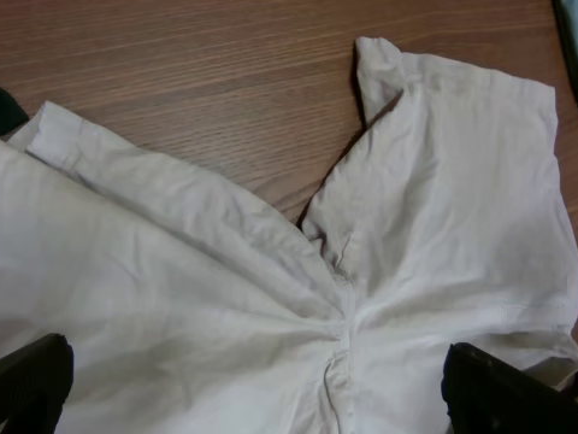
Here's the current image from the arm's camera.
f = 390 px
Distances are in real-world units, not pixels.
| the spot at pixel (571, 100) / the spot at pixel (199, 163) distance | 0.462 m |
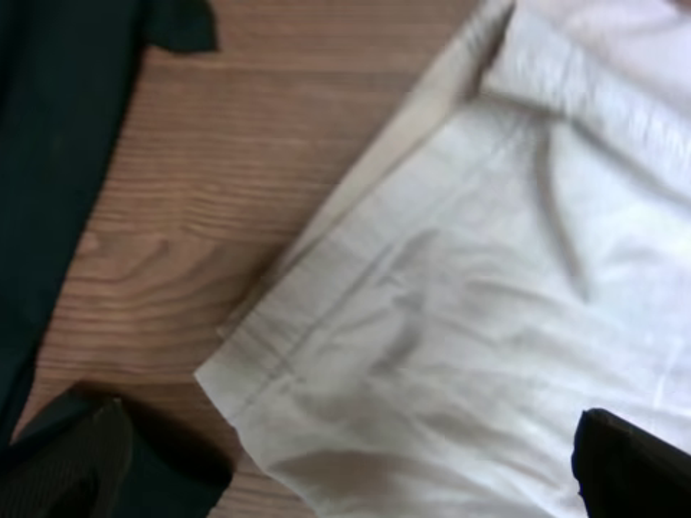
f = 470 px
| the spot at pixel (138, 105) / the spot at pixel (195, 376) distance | 0.147 m |
